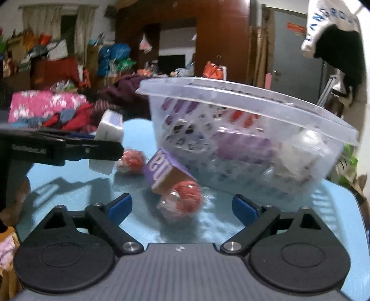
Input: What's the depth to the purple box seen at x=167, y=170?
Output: 6.9 inches
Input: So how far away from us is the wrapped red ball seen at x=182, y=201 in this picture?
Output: 6.4 inches
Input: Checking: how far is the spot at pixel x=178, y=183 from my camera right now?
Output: 6.8 inches
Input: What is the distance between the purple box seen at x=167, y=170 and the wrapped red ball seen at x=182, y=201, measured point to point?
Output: 1.4 inches
